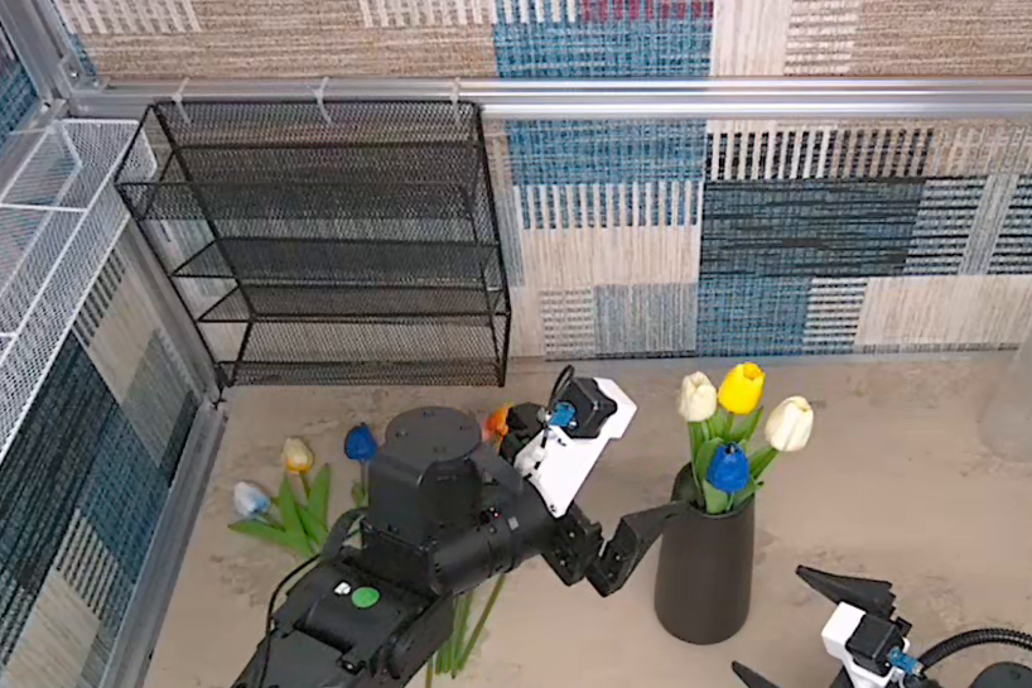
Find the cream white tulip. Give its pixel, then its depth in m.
(790, 426), 0.760 m
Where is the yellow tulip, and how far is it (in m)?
(742, 388), 0.789 m
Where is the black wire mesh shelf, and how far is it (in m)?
(317, 241), 1.128 m
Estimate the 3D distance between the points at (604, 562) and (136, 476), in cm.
69.4
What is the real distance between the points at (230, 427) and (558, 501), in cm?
70.4
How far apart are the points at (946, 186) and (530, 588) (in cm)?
65.8
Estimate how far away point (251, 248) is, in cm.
112.5
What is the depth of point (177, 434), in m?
1.20
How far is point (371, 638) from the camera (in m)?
0.53
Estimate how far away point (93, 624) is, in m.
1.00
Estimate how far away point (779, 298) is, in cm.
122.1
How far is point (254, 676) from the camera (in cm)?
50.9
